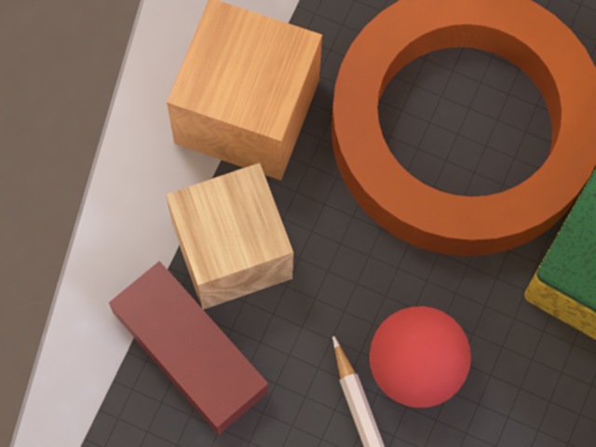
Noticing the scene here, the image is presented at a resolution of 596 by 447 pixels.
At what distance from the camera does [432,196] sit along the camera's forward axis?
2.121ft

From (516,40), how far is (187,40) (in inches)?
5.55

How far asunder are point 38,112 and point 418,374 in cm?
99.1

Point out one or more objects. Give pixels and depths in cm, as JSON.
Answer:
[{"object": "block", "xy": [189, 347], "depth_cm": 63.3}, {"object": "cube", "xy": [231, 236], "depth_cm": 62.5}]

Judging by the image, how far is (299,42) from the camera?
0.639m

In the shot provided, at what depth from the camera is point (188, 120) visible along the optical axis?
2.108 feet

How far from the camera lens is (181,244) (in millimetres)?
647

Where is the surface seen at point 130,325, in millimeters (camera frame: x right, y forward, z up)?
(-66, 636, -41)

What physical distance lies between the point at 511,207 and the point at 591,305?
0.054 meters

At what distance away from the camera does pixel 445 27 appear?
26.35 inches

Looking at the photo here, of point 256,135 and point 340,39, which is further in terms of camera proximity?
point 340,39

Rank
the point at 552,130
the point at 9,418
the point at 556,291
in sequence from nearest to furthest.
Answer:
the point at 556,291, the point at 552,130, the point at 9,418

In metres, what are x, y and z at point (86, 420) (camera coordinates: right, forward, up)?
(-0.085, 0.643, -0.079)

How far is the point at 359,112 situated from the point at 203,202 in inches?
3.08

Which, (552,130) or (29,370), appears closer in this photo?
(552,130)

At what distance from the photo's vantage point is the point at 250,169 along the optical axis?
63.3cm

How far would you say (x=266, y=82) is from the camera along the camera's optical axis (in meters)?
0.634

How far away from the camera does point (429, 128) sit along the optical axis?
26.80 inches
